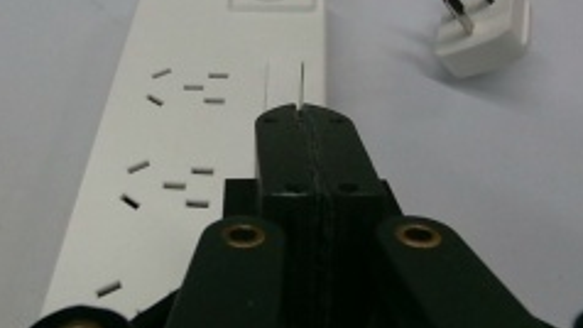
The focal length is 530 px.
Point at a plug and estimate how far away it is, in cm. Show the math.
Location: (483, 28)
Edges: (442, 23), (531, 27)
Span in the image = √((531 − 442)² + (27 − 23)²) = 89 px
Actual span ≈ 3.5 cm
Distance = focal length × actual span ÷ span in the image = 530 × 3.5 ÷ 89 = 20.8 cm
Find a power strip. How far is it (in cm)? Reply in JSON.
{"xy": [224, 59], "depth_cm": 21.7}
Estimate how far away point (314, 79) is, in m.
0.21
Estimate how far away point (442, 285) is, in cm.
6.1
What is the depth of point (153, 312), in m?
0.07
